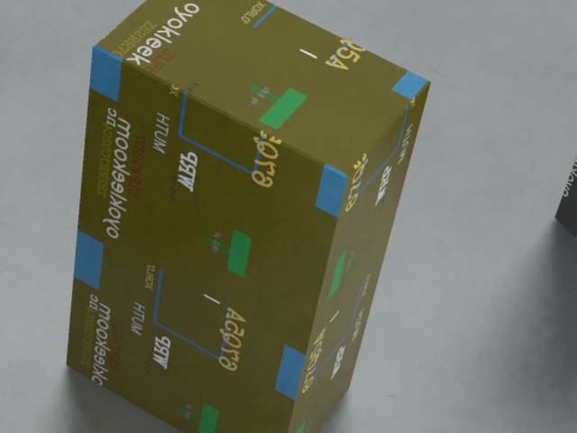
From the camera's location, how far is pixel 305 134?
0.56m

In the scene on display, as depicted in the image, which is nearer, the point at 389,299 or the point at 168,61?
the point at 168,61

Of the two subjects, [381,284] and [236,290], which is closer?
[236,290]

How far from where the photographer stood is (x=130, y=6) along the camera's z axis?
2.783 ft

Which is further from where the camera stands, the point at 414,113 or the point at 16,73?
the point at 16,73

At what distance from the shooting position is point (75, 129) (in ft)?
2.58

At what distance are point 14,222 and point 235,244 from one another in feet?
0.57

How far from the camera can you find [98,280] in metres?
0.65

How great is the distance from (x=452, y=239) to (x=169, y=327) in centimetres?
17.4

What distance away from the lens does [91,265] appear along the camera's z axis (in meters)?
0.65

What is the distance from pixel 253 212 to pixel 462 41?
311mm

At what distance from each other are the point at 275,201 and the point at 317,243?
1.9 cm

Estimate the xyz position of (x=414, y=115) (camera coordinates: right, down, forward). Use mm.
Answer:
(42, -33, 589)

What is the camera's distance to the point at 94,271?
25.47 inches

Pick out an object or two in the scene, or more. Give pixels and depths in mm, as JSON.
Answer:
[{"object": "box", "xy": [234, 212], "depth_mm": 587}]

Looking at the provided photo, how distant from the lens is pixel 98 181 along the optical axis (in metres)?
0.61

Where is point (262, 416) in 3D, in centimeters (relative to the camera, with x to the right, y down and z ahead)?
(-0.9, 7.2, 64.5)

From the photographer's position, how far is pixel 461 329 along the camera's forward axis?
73.5cm
